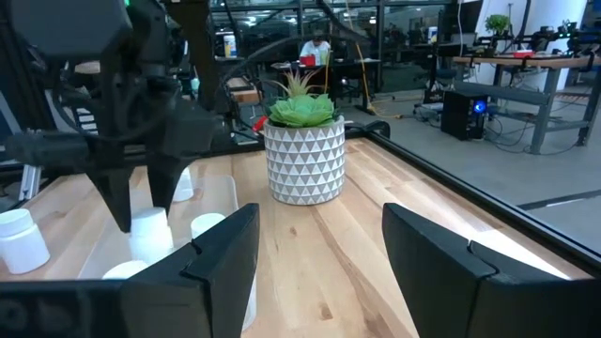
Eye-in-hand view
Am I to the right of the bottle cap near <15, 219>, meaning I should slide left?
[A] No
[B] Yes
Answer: B
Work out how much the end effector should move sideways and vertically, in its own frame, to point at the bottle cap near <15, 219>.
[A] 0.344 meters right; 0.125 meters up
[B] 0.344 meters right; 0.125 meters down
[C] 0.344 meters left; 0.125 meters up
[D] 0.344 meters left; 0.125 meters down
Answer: D
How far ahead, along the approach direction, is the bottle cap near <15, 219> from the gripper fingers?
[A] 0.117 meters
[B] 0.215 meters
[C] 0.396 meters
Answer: B
